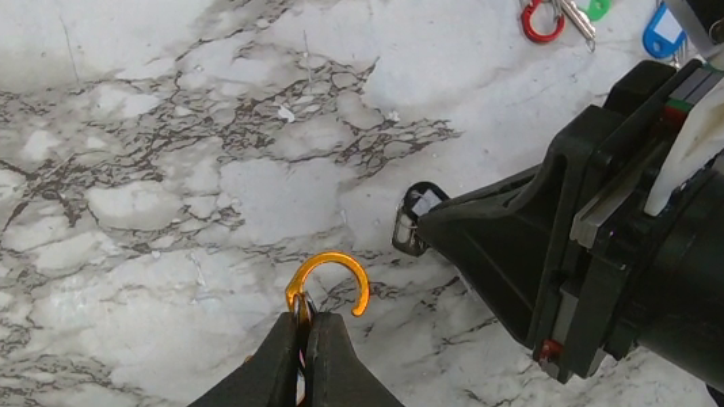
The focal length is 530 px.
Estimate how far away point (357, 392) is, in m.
0.088
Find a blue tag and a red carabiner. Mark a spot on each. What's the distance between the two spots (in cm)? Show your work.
Blue tag: at (662, 35), depth: about 31.1 cm
Red carabiner: at (541, 38), depth: about 29.1 cm
Difference across the image: about 8.0 cm
Depth difference = 31.1 - 29.1 = 2.0 cm
Distance = sqrt(difference across the image^2 + depth difference^2) = sqrt(8.0^2 + 2.0^2) = 8.2 cm
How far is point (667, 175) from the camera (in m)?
0.136
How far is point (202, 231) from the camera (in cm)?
24.6
